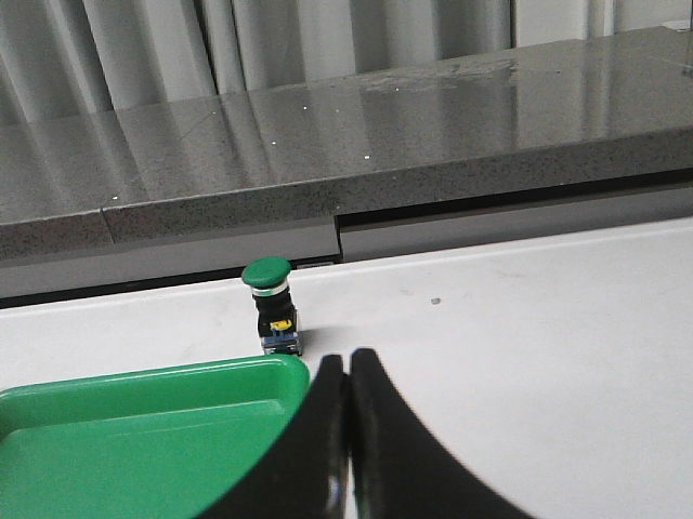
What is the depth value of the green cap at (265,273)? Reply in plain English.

Along the camera's viewing axis, the green cap at (265,273) is 40.5 centimeters out.

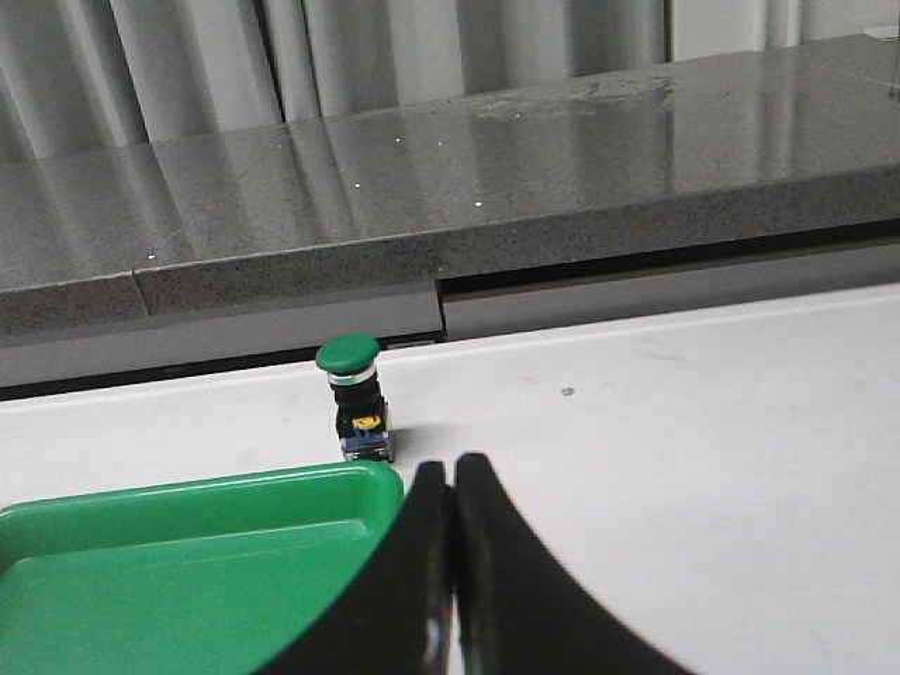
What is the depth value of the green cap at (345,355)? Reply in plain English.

Along the camera's viewing axis, the green cap at (345,355) is 40.3 centimeters out.

